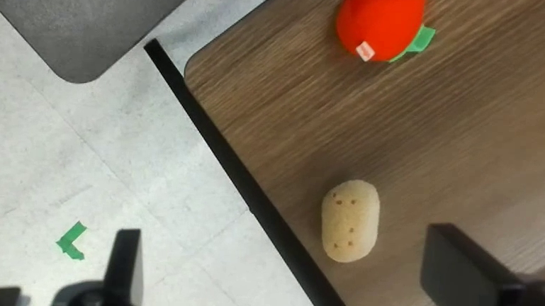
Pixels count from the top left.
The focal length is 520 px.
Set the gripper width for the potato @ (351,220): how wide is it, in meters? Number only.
0.038
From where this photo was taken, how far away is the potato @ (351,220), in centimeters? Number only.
35.3
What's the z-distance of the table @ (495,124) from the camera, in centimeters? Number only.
37.3
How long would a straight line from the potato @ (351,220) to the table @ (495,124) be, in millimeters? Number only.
130
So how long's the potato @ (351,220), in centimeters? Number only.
5.9
